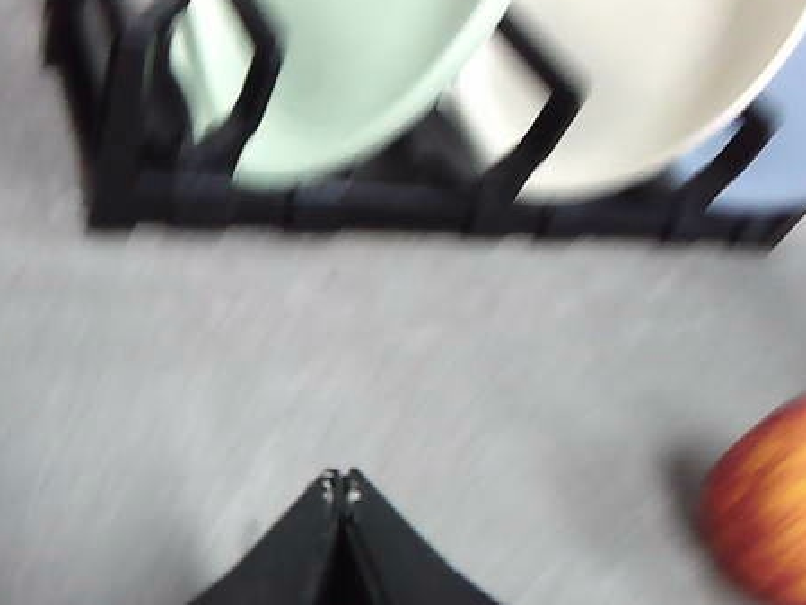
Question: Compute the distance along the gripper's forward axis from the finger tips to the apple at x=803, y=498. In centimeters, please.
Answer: About 11.7 cm

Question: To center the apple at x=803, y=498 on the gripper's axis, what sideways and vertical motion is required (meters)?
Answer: 0.151 m to the right, 0.073 m down

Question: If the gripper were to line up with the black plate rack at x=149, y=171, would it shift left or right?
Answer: Left

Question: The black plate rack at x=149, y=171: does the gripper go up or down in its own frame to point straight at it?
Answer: Up

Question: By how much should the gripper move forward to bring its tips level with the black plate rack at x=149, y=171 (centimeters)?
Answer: About 18.2 cm

